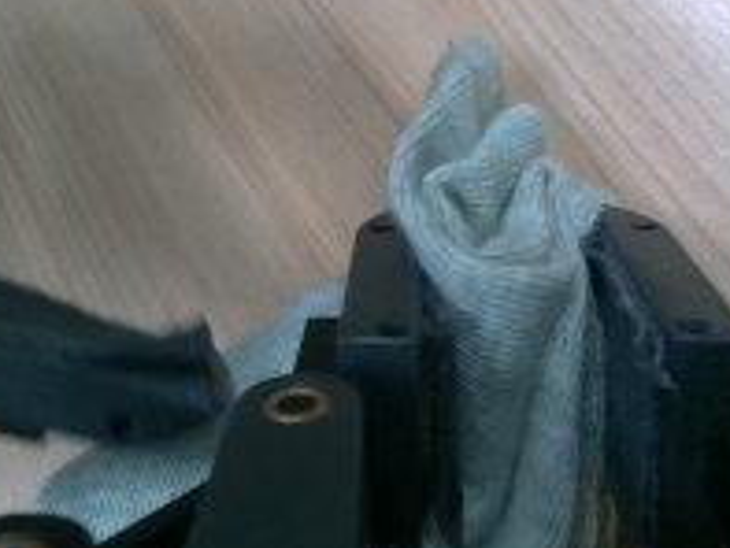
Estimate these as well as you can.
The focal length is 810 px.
Camera-to-small grey-green cloth at (494, 198) range (millimeters)?
91 mm
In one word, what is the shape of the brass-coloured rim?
Round
Of pixel (416, 423) and pixel (302, 131), which has the smaller depth?
Pixel (416, 423)
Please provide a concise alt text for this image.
Robotic gripper holding bunched grey-green fabric
Please report the distance between the lens and pixel (57, 398). (Unit: millimeters)
92 mm
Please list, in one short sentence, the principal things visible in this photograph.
The photograph shows a grey-green fabric item, black gripper parts and a light wood-grain surface.
